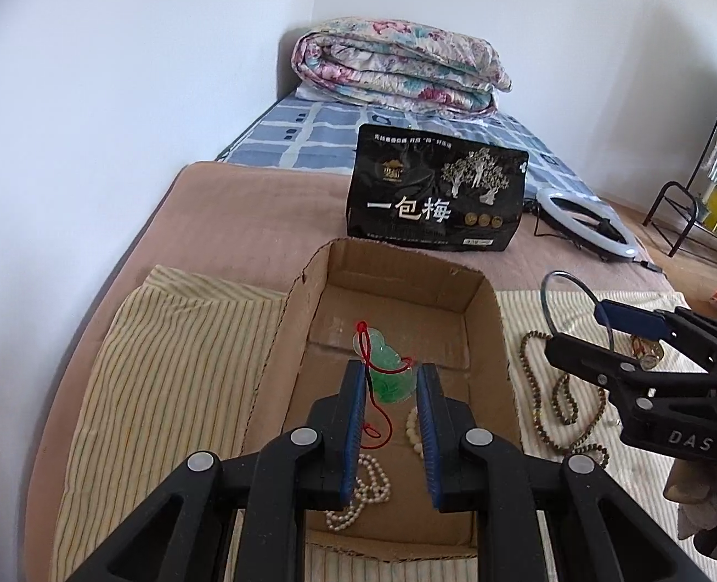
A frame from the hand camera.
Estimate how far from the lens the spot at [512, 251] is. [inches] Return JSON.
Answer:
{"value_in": 18.7}
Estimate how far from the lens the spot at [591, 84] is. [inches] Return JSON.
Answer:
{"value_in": 47.9}
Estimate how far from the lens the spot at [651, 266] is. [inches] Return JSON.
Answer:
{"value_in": 20.2}
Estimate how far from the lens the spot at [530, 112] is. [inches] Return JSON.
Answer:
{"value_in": 55.2}
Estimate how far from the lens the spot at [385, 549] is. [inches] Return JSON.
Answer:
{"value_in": 6.1}
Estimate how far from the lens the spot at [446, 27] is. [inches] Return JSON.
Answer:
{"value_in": 45.2}
